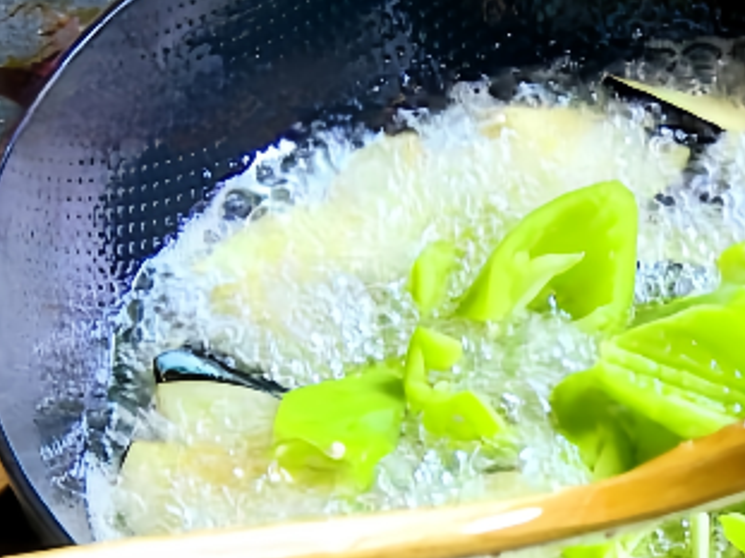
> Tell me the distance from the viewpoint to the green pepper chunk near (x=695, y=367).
56.8cm.
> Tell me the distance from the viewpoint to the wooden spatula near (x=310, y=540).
41.4cm.
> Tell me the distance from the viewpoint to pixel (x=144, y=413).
58.7cm.
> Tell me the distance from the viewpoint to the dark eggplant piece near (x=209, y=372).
59.5cm.
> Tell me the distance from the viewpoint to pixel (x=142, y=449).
57.2cm.
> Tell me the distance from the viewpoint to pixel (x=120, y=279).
60.8cm.
